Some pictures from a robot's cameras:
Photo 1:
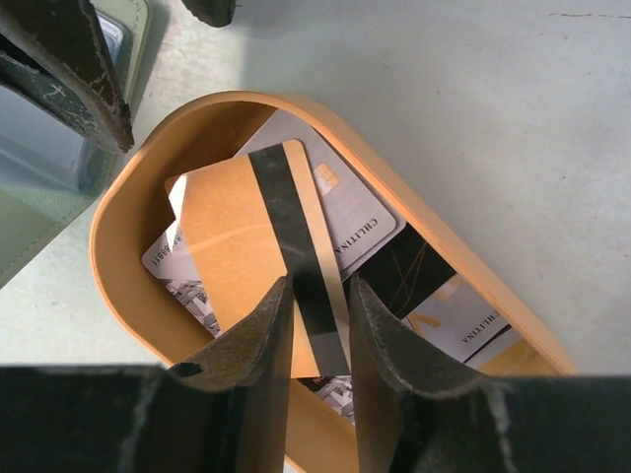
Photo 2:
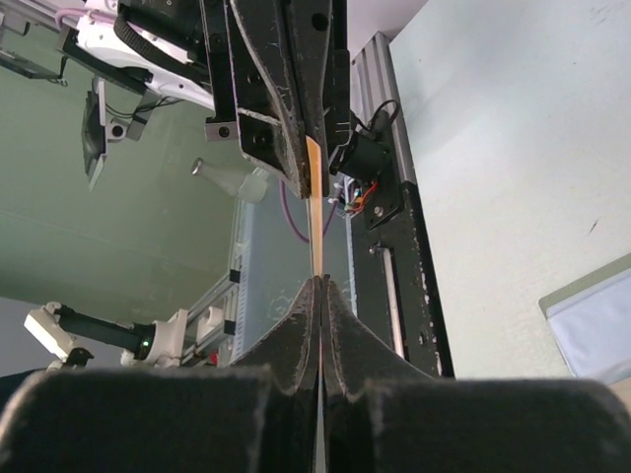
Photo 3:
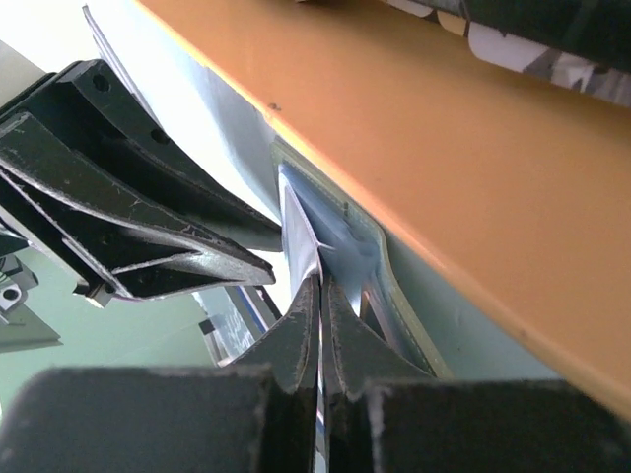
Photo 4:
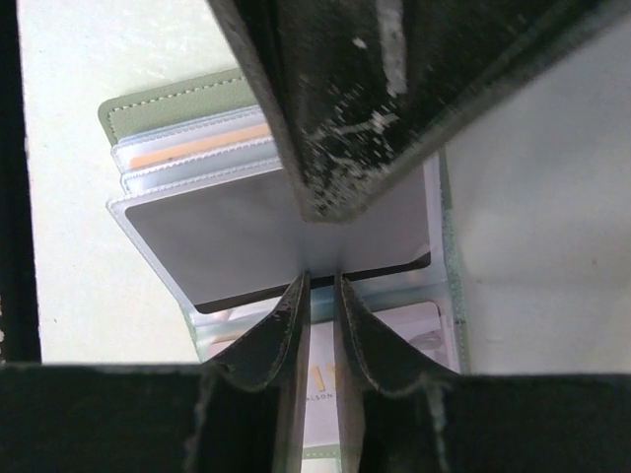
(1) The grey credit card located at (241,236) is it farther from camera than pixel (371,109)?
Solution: yes
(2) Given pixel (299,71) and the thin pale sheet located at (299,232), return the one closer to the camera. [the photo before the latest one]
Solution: pixel (299,71)
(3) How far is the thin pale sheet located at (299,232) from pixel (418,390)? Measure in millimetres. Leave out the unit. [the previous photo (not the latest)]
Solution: 136
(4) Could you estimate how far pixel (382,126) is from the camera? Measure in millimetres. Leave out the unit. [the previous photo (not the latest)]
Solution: 66
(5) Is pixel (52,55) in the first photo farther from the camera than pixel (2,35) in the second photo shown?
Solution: no
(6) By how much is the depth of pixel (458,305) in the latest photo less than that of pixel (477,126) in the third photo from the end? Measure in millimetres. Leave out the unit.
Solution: 341
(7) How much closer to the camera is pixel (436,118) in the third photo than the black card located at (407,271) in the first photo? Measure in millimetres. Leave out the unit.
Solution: 91
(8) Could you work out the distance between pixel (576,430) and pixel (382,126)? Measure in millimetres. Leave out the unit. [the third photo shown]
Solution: 48
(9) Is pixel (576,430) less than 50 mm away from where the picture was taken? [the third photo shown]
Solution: yes
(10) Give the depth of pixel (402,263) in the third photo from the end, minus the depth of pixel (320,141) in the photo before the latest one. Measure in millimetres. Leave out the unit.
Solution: 462
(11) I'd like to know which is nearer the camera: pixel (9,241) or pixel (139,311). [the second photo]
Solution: pixel (9,241)
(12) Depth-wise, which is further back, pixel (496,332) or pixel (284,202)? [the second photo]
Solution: pixel (284,202)
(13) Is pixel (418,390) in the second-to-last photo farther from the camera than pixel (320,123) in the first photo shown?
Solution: no
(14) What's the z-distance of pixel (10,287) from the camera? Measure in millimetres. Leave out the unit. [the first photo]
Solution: 213
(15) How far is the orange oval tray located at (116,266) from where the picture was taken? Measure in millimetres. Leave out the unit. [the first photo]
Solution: 153
